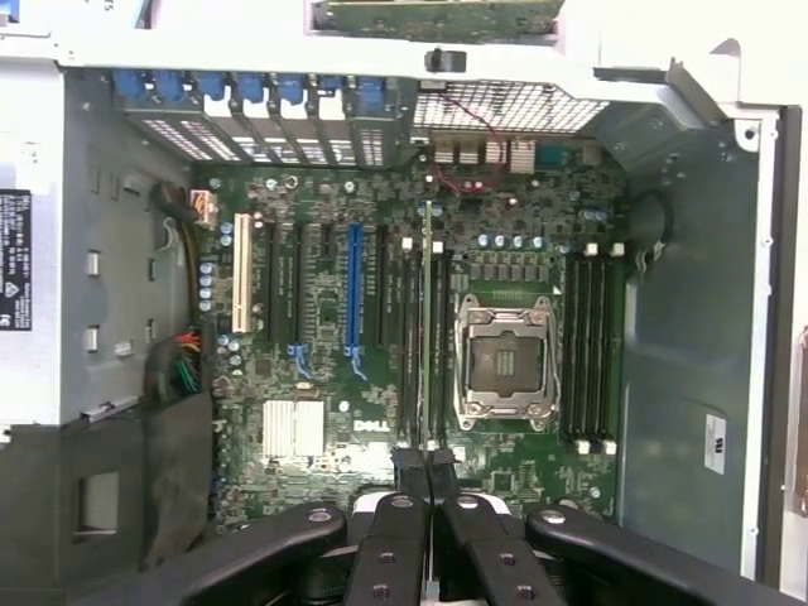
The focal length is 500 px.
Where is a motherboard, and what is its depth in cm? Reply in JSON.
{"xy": [408, 306], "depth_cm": 37.4}
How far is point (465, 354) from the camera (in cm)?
37.5
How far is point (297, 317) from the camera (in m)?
0.36
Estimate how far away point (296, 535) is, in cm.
9.0
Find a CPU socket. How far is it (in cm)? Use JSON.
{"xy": [506, 366], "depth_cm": 37.6}
